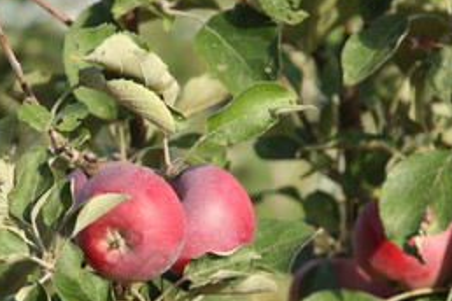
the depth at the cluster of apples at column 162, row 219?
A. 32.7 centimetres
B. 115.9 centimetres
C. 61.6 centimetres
B.

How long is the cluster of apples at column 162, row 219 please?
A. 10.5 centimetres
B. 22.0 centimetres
A.

